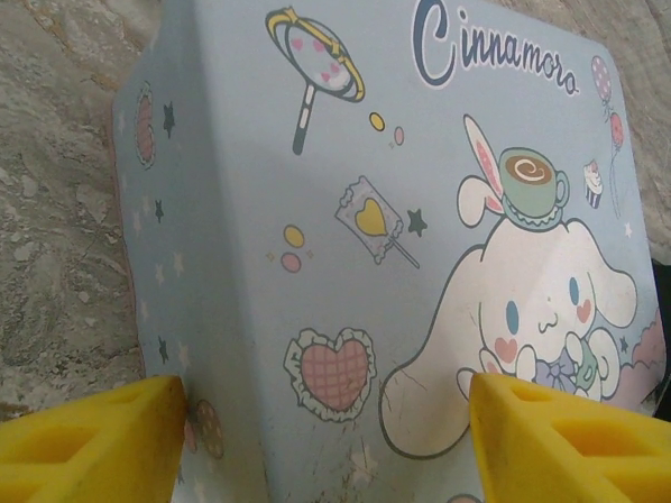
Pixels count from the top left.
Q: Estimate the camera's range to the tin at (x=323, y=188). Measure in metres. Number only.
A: 0.080
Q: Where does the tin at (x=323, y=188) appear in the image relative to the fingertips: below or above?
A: above
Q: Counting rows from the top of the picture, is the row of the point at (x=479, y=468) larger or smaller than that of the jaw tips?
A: larger
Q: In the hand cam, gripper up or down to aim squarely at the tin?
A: up
